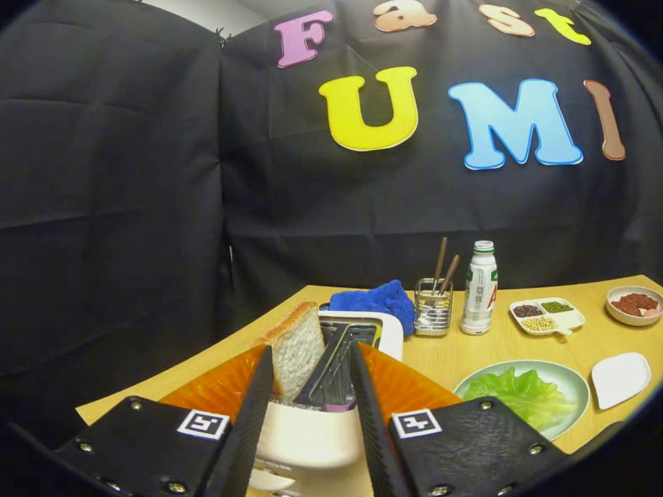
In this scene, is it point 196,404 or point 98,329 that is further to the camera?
point 98,329

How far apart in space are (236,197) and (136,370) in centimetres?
78.9

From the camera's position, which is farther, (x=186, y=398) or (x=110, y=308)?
(x=110, y=308)

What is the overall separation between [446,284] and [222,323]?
0.861 metres

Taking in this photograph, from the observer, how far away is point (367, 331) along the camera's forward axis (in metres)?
0.250

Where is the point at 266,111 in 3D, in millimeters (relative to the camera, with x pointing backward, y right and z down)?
(-819, -218, -544)

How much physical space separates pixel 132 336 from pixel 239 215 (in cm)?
61.3

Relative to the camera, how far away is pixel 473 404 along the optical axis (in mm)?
66

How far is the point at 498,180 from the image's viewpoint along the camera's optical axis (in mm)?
589

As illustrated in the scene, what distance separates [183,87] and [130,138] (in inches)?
12.89

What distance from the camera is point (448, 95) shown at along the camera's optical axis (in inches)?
23.39

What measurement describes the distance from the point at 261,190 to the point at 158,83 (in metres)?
0.602

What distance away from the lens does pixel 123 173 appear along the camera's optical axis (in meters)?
0.602

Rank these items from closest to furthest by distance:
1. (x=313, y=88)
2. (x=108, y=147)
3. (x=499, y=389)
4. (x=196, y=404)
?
(x=196, y=404)
(x=499, y=389)
(x=108, y=147)
(x=313, y=88)

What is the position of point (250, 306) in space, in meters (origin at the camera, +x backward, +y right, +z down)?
(-1.010, -0.312, 0.259)

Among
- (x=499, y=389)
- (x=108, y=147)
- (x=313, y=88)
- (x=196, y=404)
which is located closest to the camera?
(x=196, y=404)

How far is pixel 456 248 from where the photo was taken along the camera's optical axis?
66.7 cm

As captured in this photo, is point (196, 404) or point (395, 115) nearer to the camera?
point (196, 404)

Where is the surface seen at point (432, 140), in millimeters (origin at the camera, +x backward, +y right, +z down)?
(-644, 274, -326)

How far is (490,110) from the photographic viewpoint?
55.0cm

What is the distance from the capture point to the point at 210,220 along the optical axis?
920 mm

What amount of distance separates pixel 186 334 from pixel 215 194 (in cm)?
59.9

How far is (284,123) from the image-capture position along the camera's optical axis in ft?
2.643
